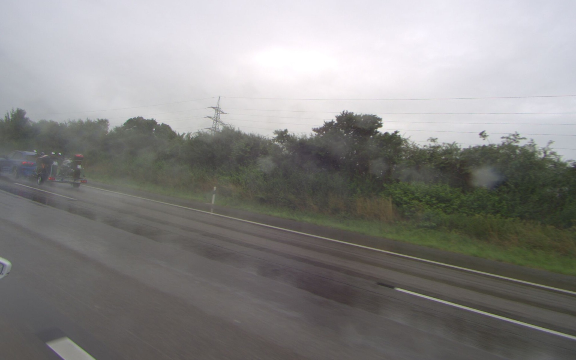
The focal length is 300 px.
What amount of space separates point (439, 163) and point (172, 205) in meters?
15.1

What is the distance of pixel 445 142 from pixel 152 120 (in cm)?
2791

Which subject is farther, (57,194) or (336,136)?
(336,136)

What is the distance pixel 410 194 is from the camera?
16886mm

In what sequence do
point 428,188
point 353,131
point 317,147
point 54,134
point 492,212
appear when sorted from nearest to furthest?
point 492,212
point 428,188
point 353,131
point 317,147
point 54,134

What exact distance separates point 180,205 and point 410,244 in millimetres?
10516

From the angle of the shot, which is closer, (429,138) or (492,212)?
(492,212)

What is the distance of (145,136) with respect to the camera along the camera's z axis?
3185cm

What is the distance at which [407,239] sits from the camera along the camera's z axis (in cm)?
1273

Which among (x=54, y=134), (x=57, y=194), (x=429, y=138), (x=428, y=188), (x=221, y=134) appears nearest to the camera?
(x=57, y=194)

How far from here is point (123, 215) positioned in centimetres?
912

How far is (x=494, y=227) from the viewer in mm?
13806

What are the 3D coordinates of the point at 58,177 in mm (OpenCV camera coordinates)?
(-10895, -464, 14009)

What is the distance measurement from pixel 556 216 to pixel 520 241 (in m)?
2.68

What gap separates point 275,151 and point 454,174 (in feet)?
42.2

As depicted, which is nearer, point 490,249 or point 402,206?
point 490,249

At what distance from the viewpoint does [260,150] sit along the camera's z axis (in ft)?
84.6

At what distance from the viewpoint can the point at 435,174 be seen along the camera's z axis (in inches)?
725

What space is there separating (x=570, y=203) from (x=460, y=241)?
245 inches

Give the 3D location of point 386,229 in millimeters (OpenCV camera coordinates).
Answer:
(4950, 2019, 15046)

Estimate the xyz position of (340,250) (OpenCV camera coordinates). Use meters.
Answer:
(1.48, 1.71, 8.48)

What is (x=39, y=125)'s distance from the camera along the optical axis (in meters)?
47.4

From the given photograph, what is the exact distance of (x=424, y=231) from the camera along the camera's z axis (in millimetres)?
14657
